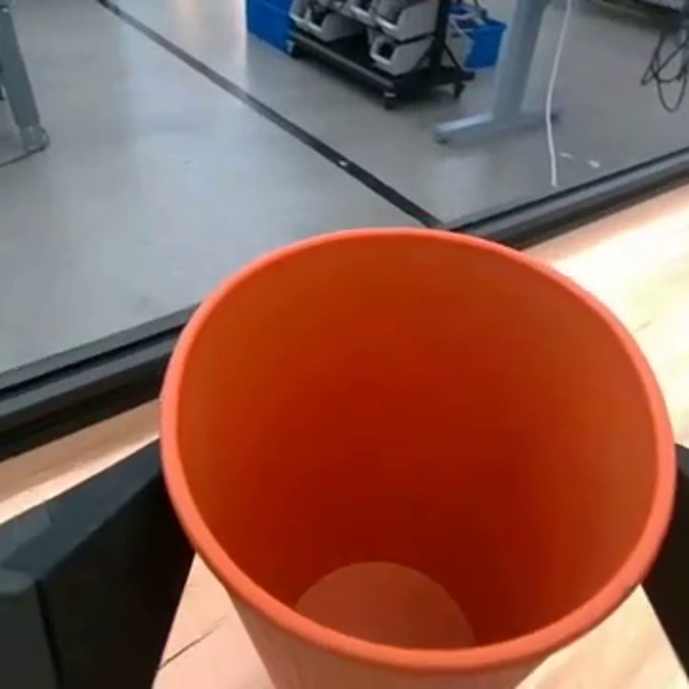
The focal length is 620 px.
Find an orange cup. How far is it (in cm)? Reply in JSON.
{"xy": [420, 469], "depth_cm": 15.5}
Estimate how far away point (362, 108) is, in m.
2.741
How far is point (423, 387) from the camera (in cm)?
14.0
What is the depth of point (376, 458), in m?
0.154
